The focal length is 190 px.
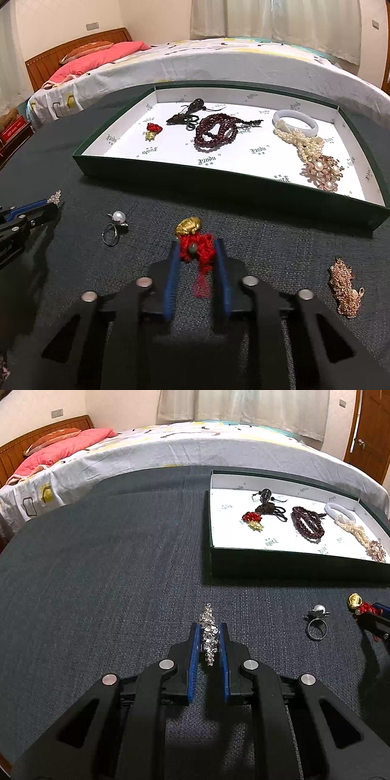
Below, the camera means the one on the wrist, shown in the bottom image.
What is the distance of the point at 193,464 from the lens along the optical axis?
17.31 inches

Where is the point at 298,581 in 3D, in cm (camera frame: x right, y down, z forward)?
(10.0, -0.3, 16.0)

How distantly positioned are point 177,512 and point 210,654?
7.66 inches

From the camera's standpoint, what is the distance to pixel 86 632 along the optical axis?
0.136 m

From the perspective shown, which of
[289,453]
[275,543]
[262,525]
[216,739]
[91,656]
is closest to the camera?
[216,739]

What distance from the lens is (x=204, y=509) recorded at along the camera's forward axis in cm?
24.5

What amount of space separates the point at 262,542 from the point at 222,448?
1.286 feet

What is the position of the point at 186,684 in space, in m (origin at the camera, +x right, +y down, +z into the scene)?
(-0.004, 0.041, 0.069)

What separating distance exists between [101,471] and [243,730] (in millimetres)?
684

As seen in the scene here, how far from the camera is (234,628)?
13.6 centimetres

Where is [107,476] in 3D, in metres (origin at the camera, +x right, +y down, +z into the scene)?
(-0.286, -0.342, 0.470)

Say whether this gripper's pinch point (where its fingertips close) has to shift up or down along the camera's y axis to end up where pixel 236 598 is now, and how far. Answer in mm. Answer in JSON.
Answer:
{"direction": "up", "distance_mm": 23}

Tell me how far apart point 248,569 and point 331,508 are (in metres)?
0.270

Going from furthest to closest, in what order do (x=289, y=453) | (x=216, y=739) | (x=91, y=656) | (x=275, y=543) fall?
(x=289, y=453)
(x=275, y=543)
(x=91, y=656)
(x=216, y=739)

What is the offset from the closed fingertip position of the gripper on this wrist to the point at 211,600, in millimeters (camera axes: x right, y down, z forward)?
(4, -21, 22)

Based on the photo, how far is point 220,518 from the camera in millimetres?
225

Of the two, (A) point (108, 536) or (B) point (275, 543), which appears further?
(A) point (108, 536)

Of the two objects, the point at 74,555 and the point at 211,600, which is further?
the point at 74,555

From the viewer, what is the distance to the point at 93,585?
167 millimetres

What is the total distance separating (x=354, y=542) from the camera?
0.198 m

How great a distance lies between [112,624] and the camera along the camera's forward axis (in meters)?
0.141

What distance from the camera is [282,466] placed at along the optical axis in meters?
0.405

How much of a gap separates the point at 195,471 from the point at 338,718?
18.51 inches

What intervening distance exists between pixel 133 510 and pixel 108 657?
21.2cm

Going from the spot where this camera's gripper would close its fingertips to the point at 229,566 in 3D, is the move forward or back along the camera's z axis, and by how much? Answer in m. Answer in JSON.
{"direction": "forward", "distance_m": 0.023}

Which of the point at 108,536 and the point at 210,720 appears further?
the point at 108,536

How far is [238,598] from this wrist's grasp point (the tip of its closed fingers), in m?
0.041
